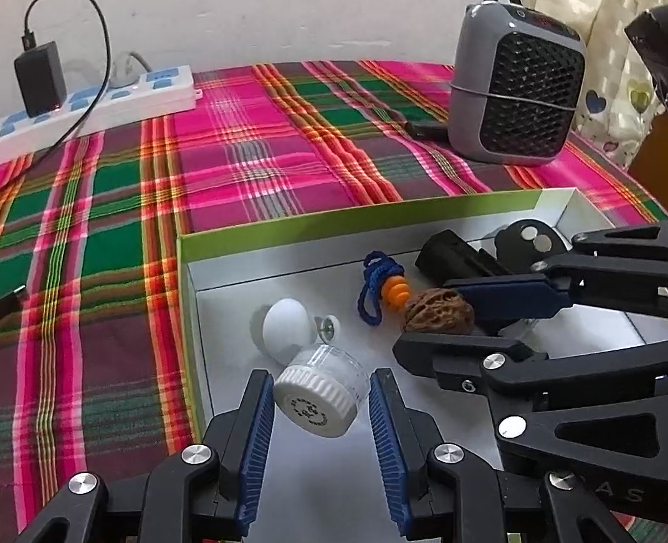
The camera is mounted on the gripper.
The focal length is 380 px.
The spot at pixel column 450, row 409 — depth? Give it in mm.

145 mm

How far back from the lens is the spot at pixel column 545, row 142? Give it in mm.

271 mm

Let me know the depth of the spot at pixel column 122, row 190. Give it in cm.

22.6 cm

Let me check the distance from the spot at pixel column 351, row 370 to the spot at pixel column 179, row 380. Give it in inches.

2.9 in

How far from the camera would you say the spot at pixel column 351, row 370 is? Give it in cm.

11.4 cm

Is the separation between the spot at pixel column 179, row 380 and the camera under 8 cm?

no

